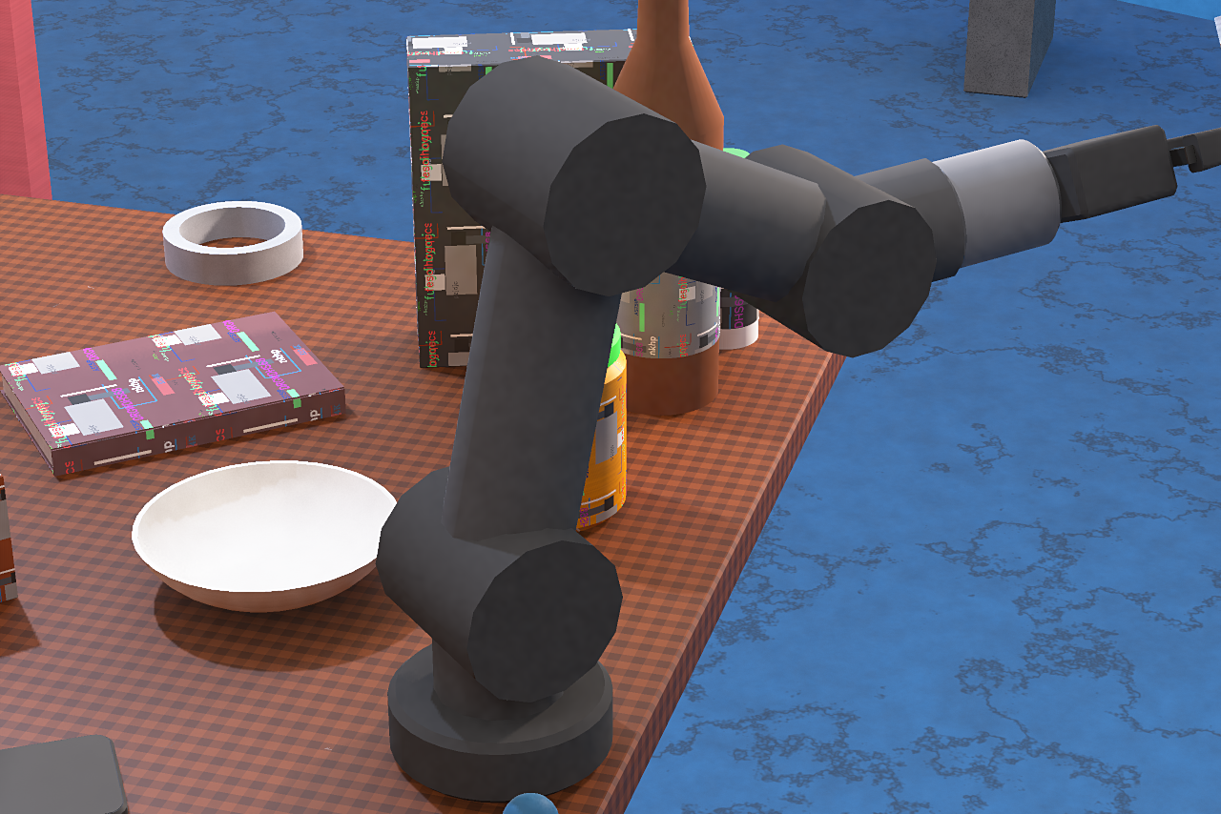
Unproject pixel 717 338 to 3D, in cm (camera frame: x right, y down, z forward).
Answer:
(6.8, -4.3, 161.0)

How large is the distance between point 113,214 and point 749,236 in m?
0.81

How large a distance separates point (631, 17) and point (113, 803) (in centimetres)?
410.3

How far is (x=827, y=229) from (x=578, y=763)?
0.29m

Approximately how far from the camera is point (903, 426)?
3553mm

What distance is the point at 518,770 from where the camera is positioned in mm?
1221

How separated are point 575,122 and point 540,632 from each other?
24.9cm

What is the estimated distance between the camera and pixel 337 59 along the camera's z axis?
195.16 inches

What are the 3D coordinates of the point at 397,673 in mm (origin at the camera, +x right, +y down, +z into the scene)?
(-107, 134, 1275)

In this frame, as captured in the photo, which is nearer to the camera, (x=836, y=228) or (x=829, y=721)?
(x=836, y=228)

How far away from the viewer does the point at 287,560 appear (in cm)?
143.4

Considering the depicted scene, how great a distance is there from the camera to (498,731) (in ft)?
4.02

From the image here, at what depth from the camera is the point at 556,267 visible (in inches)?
44.22

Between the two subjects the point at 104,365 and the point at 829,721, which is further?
the point at 829,721

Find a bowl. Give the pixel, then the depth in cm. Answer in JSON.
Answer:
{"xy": [264, 534], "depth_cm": 145.9}

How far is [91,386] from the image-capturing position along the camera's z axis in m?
1.60

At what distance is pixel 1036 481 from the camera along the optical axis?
340.7 cm

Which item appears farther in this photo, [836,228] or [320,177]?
[320,177]
